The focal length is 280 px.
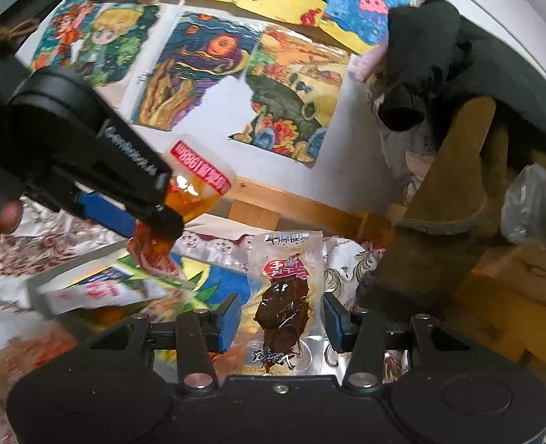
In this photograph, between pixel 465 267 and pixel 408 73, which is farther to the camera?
pixel 408 73

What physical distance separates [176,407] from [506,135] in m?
0.453

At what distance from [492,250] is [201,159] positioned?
0.410 meters

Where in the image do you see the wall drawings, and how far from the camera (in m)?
(210, 67), 0.665 m

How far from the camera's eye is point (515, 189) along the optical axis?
186mm

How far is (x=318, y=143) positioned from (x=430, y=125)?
13.83 inches

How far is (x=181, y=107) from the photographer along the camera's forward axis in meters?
0.678

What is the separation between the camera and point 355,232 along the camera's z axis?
0.696 m

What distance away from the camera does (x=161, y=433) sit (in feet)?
0.122

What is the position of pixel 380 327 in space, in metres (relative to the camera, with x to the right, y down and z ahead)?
(0.035, 0.034, 0.081)

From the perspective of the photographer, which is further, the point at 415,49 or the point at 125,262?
the point at 125,262

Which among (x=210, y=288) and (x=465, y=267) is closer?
(x=465, y=267)

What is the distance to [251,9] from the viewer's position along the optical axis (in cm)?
63.1

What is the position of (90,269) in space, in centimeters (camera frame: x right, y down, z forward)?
(-28.9, 7.2, 37.2)

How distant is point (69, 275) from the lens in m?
0.326

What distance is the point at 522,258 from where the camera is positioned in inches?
10.87

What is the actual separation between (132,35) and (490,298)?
103.1 centimetres

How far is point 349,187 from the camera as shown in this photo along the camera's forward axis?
29.05 inches
